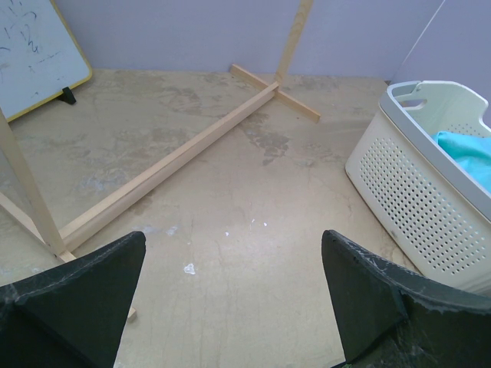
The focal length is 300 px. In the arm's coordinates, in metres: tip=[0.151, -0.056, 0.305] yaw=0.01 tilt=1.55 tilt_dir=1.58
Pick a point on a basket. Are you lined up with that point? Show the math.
Basket: pixel (432, 207)
Spot straight below the gripper: (185, 358)
Offset right in the picture ≈ 0.348 m
Offset up in the picture ≈ 0.202 m
Picture right, in the arm's axes = (cos(yaw), sin(yaw)) = (cos(0.01), sin(0.01)) = (1.000, 0.010)
Picture up, in the arm's axes = (-sin(yaw), cos(yaw)) = (-0.010, 1.000)
Move = offset right * picture right + offset up * picture up = 0.348 * (1.000, 0.010) + 0.202 * (-0.010, 1.000) = (0.346, 0.205) m
New position = tip + move = (0.151, -0.056) + (0.346, 0.205) = (0.497, 0.149) m
Distance to move = sqrt(0.346^2 + 0.205^2) = 0.402 m
Lined up (within 0.02 m)? 0.402 >= 0.02, so no
